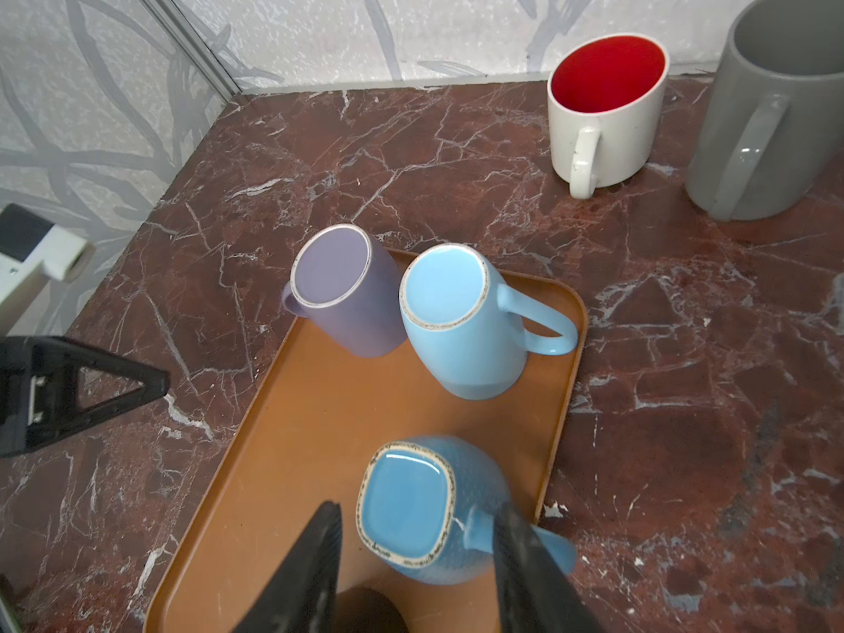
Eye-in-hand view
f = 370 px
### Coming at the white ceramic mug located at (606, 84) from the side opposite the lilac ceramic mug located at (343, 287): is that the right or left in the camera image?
Right

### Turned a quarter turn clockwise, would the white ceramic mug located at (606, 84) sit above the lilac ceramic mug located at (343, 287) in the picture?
No

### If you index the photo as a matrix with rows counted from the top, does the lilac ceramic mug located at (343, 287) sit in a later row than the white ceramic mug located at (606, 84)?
Yes

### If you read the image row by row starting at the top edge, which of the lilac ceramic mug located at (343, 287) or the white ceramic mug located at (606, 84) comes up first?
The white ceramic mug

